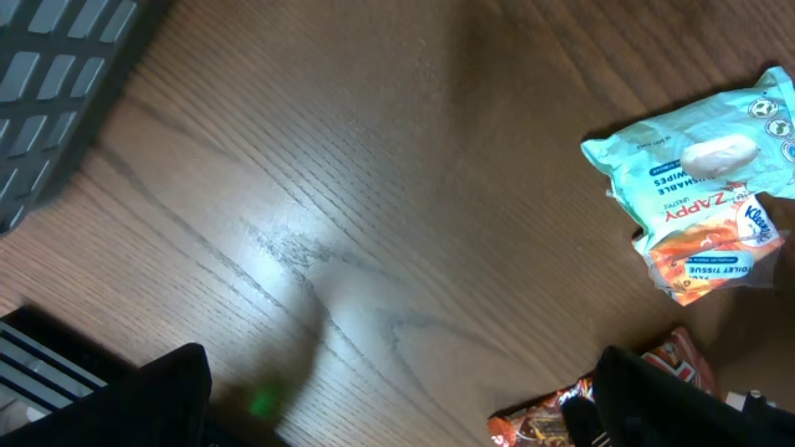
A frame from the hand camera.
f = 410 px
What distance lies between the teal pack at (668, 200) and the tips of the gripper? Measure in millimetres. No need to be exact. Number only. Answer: 226
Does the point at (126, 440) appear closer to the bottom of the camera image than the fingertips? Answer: yes
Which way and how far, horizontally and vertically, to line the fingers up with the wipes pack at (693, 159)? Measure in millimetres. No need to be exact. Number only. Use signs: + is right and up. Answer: [178, 1]
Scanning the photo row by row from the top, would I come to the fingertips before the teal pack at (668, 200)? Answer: no
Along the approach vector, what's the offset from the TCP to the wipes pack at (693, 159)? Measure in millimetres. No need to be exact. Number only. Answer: 165
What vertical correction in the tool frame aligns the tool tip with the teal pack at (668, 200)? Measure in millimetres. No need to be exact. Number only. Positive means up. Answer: -22
